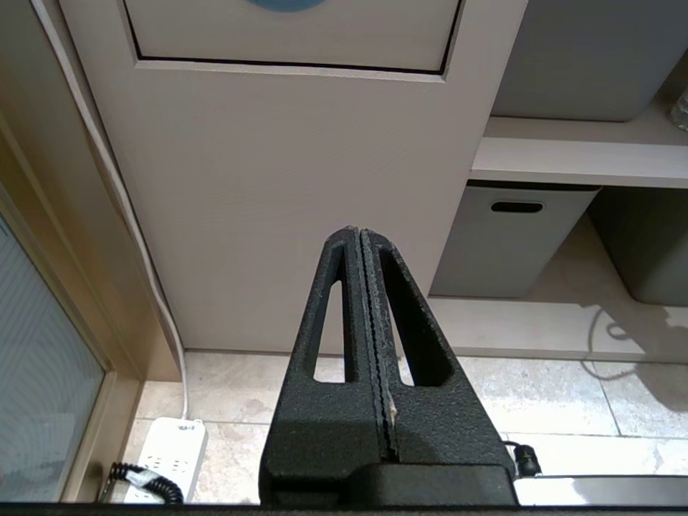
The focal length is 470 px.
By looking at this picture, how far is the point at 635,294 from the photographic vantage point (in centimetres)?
97.4

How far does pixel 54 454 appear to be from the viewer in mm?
587

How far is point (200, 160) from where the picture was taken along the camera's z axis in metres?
0.516

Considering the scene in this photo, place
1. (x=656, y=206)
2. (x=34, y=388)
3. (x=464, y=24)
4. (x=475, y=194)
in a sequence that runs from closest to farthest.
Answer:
1. (x=464, y=24)
2. (x=34, y=388)
3. (x=475, y=194)
4. (x=656, y=206)

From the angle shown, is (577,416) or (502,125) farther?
(577,416)

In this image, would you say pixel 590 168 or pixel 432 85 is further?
pixel 590 168

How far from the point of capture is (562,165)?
1.943ft

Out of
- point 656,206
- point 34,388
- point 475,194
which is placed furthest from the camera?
point 656,206

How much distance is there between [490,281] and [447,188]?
14.40 inches

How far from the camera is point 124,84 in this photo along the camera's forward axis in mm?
446

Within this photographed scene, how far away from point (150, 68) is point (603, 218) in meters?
1.006

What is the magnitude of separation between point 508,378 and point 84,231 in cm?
74.6

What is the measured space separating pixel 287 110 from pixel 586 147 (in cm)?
39.6

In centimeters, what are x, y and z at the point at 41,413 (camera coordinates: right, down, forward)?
(-37.5, 19.3, 55.3)

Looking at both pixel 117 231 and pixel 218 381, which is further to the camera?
pixel 218 381

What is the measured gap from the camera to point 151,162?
516 millimetres

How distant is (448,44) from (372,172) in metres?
0.153

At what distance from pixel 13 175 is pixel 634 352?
3.325 feet

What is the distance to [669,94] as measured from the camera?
0.720 metres

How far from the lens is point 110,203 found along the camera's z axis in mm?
512

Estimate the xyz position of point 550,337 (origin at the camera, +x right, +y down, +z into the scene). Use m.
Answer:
(0.393, 0.151, 0.910)

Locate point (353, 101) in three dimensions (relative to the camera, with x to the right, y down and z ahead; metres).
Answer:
(0.009, -0.157, 0.470)

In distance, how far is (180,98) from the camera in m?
0.460
